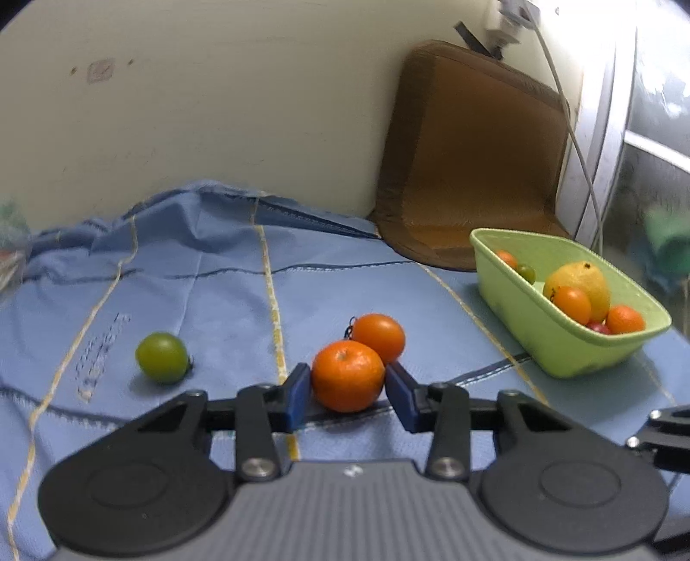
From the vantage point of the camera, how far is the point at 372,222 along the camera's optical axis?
42.1 centimetres

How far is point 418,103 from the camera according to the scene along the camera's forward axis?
33.8cm

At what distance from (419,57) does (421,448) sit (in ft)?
1.304

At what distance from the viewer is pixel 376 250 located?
0.353 metres

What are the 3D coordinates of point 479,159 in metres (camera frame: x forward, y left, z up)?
(0.411, -0.184, 0.200)

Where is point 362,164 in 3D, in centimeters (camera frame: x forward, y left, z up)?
(39.0, -1.3, 17.0)

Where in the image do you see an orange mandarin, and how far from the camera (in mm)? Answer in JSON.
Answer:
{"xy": [347, 375], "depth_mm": 152}

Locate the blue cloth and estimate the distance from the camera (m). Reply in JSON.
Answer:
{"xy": [207, 276], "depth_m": 0.268}

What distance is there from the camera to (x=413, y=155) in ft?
1.252

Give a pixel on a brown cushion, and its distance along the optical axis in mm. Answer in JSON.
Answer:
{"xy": [474, 151], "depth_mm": 400}

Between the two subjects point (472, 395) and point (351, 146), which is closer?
point (472, 395)

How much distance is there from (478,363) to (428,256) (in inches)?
6.53

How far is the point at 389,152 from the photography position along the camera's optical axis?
1.239 feet

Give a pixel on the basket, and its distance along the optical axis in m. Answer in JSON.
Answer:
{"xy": [535, 327], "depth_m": 0.201}

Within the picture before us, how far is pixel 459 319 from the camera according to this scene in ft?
0.826

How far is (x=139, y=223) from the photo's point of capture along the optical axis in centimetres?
29.6

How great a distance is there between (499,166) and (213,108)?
407 mm

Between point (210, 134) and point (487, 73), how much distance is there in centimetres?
36.4

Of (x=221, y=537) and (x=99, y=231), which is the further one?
(x=99, y=231)

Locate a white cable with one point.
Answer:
[575,143]

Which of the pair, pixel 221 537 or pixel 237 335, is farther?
pixel 237 335

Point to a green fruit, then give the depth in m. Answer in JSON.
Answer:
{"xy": [162, 357], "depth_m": 0.151}

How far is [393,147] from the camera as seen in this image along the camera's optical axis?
1.225ft
